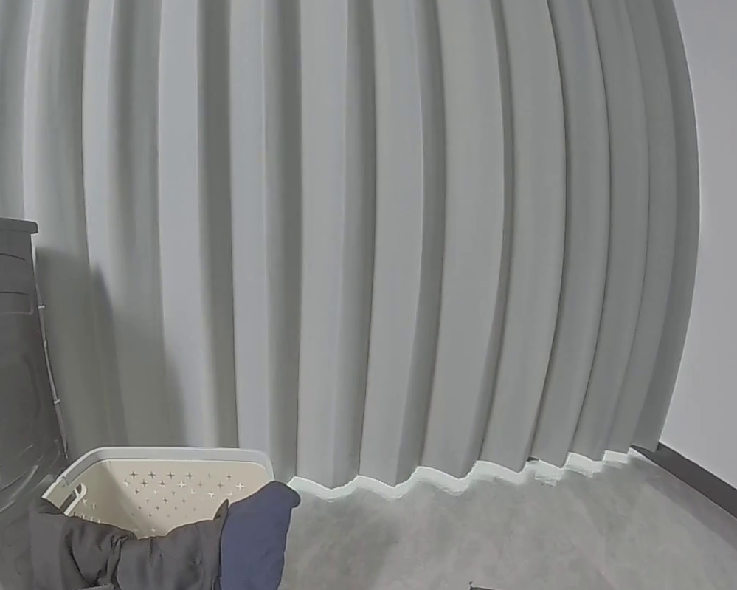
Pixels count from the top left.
the navy garment located at [248, 563] or the spot at [392, 539] nearer camera - The navy garment located at [248, 563]
depth of the cream laundry basket located at [156, 488] - 0.61 m
camera-to-spot at [282, 193] distance - 1.00 m
